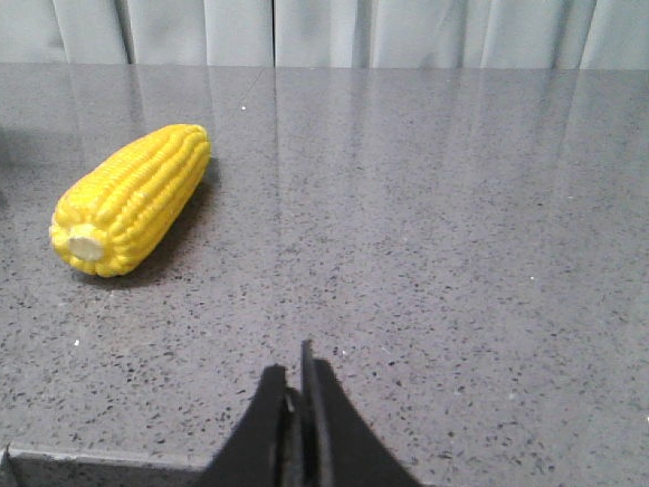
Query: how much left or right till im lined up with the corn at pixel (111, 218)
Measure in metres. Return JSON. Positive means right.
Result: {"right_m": -0.087}
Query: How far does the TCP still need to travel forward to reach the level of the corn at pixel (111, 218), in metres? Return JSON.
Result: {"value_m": 0.150}
